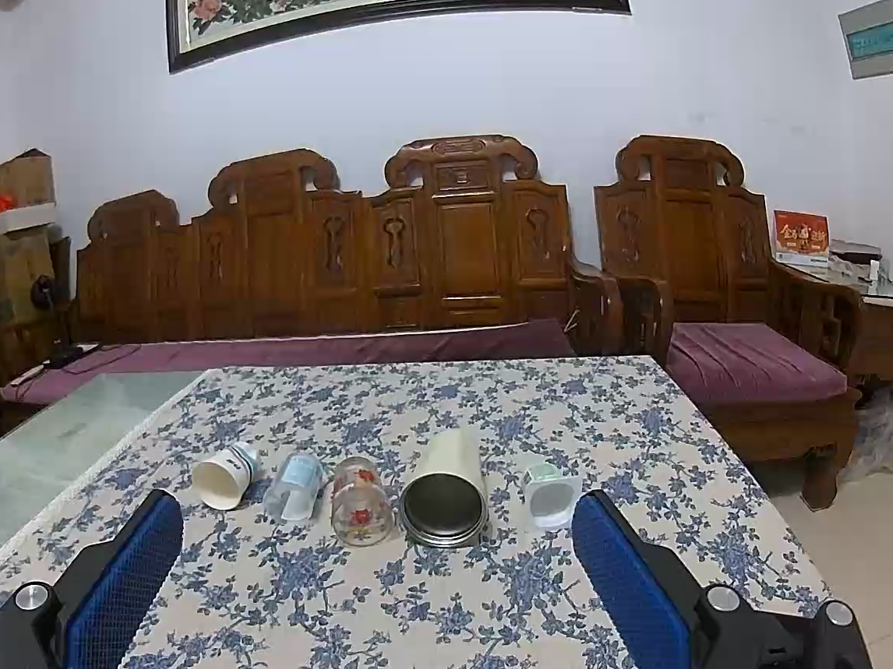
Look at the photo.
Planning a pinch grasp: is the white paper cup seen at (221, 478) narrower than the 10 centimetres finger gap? yes
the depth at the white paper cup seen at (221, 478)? approx. 56.2 centimetres
